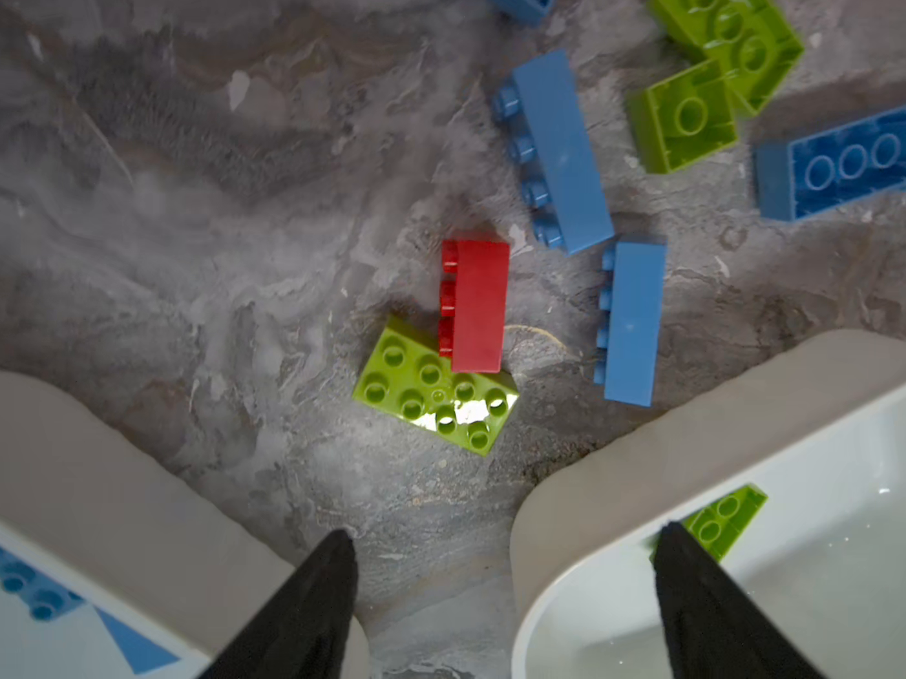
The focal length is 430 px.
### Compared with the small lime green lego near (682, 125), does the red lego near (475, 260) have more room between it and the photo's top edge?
yes

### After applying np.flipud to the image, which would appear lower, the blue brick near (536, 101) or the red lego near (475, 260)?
the blue brick

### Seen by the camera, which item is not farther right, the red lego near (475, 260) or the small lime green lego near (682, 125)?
the red lego

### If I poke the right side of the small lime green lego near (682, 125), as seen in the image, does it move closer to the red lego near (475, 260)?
yes

